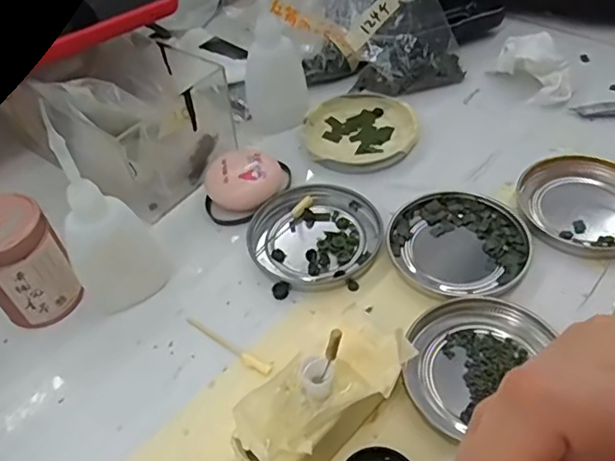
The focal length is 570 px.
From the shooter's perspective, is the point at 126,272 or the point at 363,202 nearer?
the point at 126,272

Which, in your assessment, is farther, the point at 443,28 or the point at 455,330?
the point at 443,28

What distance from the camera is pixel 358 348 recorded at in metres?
0.258

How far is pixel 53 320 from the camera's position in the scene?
32.2cm

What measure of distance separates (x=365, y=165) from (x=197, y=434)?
0.206 meters

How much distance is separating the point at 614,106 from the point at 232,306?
30.4 cm

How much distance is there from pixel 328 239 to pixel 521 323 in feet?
0.387

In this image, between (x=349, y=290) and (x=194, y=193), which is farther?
(x=194, y=193)

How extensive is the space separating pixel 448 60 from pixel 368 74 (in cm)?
6.2

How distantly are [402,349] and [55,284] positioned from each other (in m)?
0.191

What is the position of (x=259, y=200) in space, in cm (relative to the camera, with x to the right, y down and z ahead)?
(-3.1, -1.9, 36.2)

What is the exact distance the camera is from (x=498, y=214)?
346mm

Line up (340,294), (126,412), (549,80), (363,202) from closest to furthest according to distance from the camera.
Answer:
(126,412)
(340,294)
(363,202)
(549,80)

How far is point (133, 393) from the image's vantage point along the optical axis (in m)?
0.291

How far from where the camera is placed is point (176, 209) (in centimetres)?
38.0

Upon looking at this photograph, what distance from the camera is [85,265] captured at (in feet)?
0.981

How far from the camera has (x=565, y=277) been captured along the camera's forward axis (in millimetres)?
312

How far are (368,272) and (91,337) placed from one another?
15.8cm

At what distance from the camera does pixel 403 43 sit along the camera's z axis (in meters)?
0.431

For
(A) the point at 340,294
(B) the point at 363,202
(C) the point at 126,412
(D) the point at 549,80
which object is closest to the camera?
(C) the point at 126,412

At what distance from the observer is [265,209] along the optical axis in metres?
0.359

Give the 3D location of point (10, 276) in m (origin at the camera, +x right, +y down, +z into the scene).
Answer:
(-0.151, 0.023, 0.291)

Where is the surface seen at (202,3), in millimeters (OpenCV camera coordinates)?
(-97, -209, 527)
